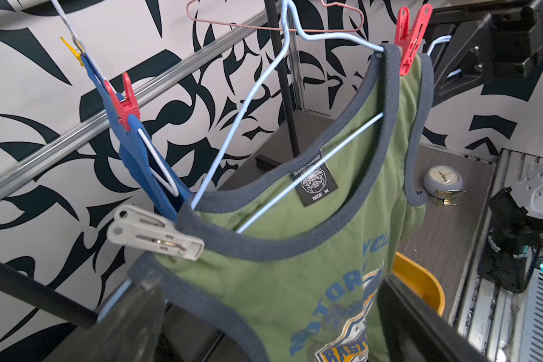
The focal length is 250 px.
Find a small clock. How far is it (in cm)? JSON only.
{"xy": [444, 179], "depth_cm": 68.0}
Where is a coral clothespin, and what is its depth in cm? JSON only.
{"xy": [408, 39], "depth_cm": 22.8}
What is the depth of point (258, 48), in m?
0.904
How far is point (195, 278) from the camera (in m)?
0.178
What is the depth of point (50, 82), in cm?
50.5
